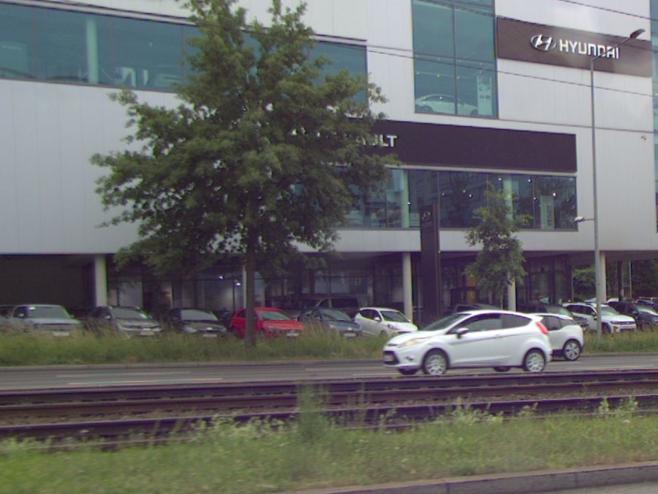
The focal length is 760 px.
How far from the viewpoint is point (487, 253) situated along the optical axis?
28.0 meters

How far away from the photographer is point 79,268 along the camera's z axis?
46.5 meters

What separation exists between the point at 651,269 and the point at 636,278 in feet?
5.63

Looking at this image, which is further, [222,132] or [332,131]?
[222,132]

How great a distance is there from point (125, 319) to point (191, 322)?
17.4 feet

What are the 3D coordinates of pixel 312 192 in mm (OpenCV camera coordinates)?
(-507, -1882, 28669)

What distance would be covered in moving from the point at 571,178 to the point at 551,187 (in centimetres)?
1152

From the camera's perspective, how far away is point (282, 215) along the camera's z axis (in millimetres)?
24332

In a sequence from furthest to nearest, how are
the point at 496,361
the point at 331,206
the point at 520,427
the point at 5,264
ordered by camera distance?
1. the point at 5,264
2. the point at 331,206
3. the point at 496,361
4. the point at 520,427

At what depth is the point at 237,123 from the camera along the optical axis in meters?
23.0

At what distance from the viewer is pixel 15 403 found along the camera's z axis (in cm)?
1082

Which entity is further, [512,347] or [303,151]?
[303,151]

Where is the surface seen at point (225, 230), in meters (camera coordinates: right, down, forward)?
(-3.53, -0.52, 28.24)

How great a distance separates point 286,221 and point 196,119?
5.17 metres

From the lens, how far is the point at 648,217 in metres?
42.1

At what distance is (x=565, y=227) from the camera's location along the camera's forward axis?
40.4 metres

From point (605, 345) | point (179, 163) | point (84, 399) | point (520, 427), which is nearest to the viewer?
point (520, 427)

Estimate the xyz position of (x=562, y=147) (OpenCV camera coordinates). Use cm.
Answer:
(1272, -527, 4040)

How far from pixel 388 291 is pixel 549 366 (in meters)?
40.4

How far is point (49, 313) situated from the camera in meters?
29.0

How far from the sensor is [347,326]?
3199 cm

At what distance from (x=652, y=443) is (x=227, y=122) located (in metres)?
20.2

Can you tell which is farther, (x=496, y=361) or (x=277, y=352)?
(x=277, y=352)
